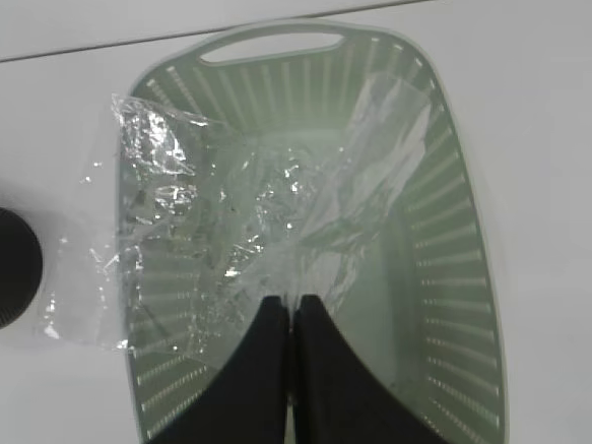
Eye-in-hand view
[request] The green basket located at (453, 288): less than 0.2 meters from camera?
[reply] no
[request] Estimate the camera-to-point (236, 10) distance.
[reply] 0.320 meters
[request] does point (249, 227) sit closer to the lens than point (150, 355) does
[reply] no
